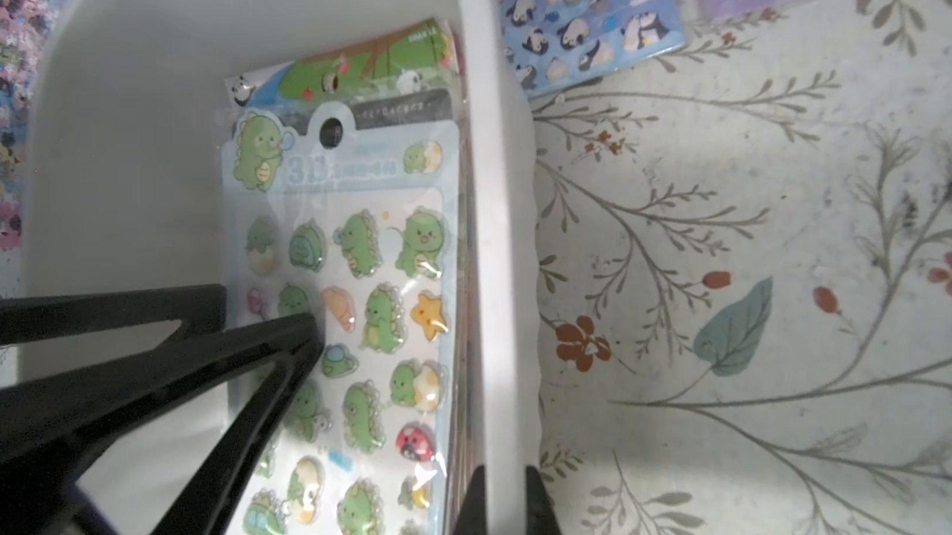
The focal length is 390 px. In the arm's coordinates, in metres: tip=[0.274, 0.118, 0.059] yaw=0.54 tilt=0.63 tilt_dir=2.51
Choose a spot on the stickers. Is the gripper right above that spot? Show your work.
Stickers: at (357, 300)
Spot straight below the gripper: (513, 490)
Offset right in the image ≈ -0.046 m
Offset up in the image ≈ 0.043 m
Image right, in the arm's axes = (cos(yaw), sin(yaw)) = (cos(0.54), sin(0.54)) = (0.858, 0.514)
Image up, in the arm's axes = (-sin(yaw), cos(yaw)) = (-0.514, 0.858)
Move = offset right × image right + offset up × image up = -0.046 × (0.858, 0.514) + 0.043 × (-0.514, 0.858) = (-0.062, 0.013) m
Goal = tip + move = (0.274, 0.118) + (-0.062, 0.013) = (0.212, 0.131) m
Distance to move = √((-0.062)² + 0.013²) = 0.063 m
Lined up (within 0.02 m)? 0.063 ≥ 0.02, so no
